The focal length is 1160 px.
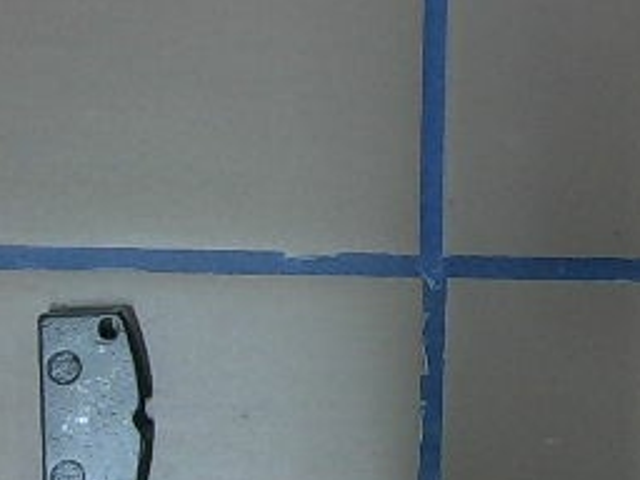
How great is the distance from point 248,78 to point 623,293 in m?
0.185

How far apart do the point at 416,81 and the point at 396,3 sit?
0.112ft

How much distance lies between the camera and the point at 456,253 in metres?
0.492

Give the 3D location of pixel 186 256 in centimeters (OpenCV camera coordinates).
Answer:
(-5.6, 0.7, 49.8)

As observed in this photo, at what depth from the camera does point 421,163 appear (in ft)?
1.616

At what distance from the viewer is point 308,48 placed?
1.621ft

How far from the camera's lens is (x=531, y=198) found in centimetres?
49.0

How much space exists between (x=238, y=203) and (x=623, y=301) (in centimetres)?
17.0

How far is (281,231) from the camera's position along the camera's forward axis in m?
0.496

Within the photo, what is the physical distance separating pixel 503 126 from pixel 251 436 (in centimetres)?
17.0

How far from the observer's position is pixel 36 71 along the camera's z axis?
19.70 inches

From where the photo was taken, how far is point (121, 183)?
49.9cm

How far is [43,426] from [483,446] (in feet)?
0.600

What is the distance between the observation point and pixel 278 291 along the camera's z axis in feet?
1.629

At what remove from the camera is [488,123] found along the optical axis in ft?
1.610

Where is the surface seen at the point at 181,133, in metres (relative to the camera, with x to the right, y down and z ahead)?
(-0.058, -0.045, 0.498)

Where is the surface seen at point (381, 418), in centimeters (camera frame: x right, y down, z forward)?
(2.6, 7.6, 49.5)

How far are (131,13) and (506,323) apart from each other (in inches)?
8.12
